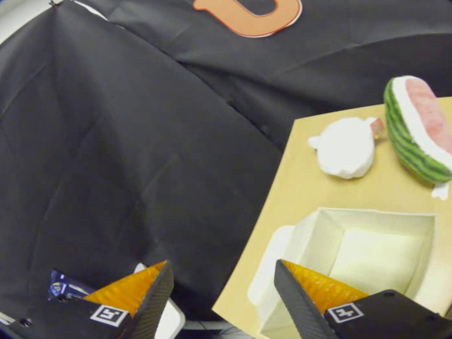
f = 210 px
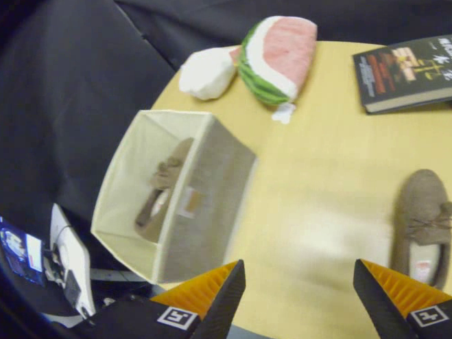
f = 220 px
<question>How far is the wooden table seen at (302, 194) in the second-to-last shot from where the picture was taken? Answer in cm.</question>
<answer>53.7 cm</answer>
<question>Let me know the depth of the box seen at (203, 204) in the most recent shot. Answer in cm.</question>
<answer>31.1 cm</answer>
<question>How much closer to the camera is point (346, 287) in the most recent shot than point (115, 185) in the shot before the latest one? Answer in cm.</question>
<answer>50.9 cm</answer>
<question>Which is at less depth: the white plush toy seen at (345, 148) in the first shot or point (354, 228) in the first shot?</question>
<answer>point (354, 228) in the first shot</answer>
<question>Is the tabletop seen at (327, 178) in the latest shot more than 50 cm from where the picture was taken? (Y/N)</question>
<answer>N</answer>
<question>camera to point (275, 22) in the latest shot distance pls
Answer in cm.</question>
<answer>39.6 cm</answer>
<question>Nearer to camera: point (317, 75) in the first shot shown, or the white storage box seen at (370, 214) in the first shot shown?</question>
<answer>the white storage box seen at (370, 214) in the first shot shown</answer>
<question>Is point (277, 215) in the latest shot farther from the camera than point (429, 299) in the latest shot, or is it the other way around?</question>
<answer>point (277, 215) in the latest shot</answer>
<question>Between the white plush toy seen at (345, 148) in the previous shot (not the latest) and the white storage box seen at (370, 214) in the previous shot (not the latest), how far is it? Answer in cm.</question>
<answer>20.3 cm</answer>
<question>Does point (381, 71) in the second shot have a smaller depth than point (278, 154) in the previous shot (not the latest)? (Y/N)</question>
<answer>Y</answer>
